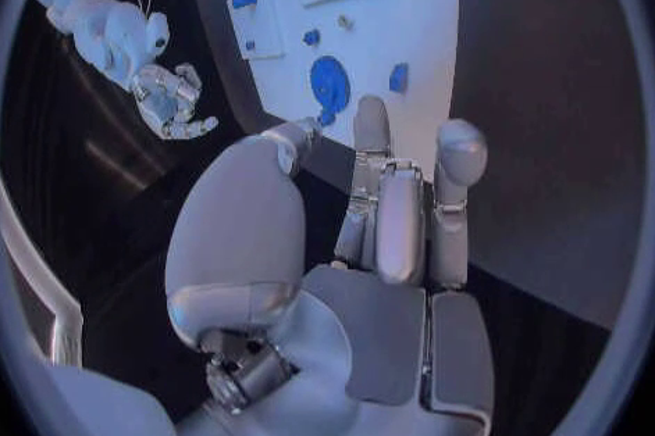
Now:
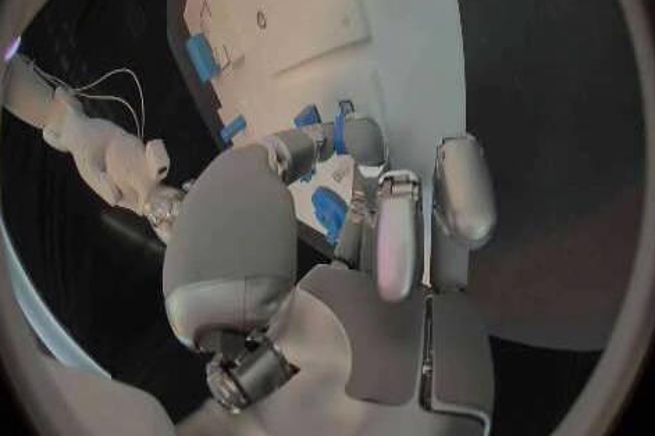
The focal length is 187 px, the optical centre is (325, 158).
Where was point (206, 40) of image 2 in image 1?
out of view
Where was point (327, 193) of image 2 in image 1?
[327, 58]
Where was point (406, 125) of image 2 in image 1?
out of view
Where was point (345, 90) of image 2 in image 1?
out of view
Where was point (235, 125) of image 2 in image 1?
out of view
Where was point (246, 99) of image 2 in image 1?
out of view
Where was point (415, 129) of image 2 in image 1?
out of view
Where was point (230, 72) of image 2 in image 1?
out of view
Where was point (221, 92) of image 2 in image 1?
out of view
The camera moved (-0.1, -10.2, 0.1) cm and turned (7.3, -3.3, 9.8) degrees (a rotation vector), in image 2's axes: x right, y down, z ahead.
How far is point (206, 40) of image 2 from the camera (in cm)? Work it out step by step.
Same point in image 1: out of view, so can't triangulate
Depth ~ 23.2 cm
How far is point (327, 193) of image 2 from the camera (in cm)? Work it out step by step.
Same point in image 1: (327, 58)
Lens distortion: too large to triangulate
Depth ~ 22.3 cm
